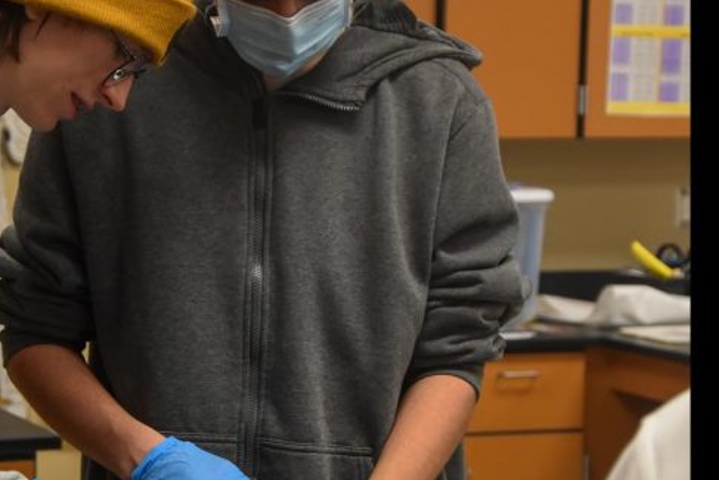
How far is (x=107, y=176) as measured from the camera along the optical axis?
1.91m

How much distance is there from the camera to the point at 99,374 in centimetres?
199

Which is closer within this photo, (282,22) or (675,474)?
(675,474)

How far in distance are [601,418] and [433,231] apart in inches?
94.1

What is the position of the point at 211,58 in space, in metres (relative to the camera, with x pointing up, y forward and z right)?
(0.21, 1.95, -0.17)

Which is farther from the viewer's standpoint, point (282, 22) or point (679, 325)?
point (679, 325)

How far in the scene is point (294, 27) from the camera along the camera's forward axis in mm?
1844

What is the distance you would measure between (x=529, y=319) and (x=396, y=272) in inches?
102

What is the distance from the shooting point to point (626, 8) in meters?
4.69

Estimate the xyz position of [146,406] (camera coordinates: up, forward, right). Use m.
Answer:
(-0.19, 1.90, -0.24)

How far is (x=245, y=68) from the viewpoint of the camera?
76.6 inches

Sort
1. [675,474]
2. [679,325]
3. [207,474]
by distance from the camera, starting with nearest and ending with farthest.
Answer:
[675,474] → [207,474] → [679,325]

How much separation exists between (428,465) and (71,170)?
21.1 inches

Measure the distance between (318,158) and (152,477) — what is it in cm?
42

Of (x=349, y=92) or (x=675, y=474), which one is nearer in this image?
(x=675, y=474)

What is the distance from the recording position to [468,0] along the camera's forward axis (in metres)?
4.46

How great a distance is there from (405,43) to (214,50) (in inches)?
9.1

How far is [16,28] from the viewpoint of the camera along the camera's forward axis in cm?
141

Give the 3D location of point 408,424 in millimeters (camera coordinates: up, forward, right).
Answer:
(-214, 1923, 56)

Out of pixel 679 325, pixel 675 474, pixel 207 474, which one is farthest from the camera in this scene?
pixel 679 325

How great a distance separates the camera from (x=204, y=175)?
191cm

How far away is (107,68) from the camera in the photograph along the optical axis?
1.47 m

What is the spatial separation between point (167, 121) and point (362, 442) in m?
0.44
